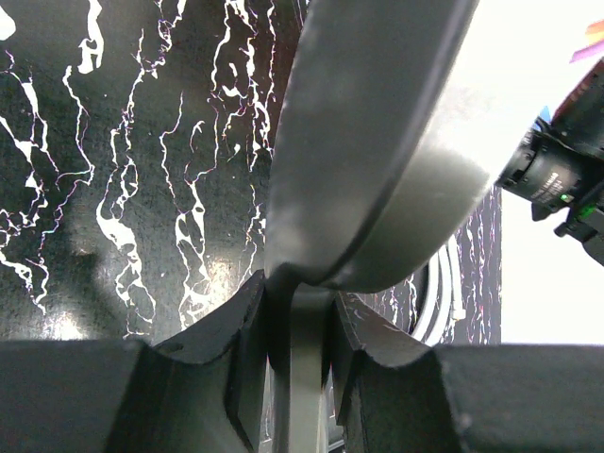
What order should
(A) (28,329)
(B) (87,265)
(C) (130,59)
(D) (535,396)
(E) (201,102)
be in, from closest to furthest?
(D) (535,396), (A) (28,329), (B) (87,265), (C) (130,59), (E) (201,102)

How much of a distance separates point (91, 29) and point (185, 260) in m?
0.167

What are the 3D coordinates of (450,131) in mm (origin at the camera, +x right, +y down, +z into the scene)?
(24, -16, 60)

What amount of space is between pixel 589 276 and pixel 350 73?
0.873 meters

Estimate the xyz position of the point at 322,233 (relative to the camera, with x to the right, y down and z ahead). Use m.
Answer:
(0.004, 0.001, 0.085)

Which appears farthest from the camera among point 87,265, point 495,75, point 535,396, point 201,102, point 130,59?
point 201,102

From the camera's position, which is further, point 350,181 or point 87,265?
point 87,265

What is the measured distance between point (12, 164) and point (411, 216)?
0.768 feet

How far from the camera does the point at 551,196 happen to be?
1.039 feet

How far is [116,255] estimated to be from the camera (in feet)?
0.805

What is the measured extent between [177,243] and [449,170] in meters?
0.245

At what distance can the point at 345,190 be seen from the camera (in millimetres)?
77

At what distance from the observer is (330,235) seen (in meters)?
0.082

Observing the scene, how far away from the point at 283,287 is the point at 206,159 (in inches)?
8.46

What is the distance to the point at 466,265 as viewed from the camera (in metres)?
0.658

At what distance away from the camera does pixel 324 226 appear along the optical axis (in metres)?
0.085

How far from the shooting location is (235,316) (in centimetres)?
9.5

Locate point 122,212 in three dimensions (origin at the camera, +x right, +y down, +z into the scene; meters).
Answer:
(-0.123, -0.012, 0.248)

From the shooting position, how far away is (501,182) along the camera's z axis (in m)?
0.327

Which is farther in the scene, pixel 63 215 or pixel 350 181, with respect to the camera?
pixel 63 215

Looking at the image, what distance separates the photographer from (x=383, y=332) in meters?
0.086

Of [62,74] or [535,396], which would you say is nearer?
[535,396]

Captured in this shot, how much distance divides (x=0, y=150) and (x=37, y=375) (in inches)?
9.03
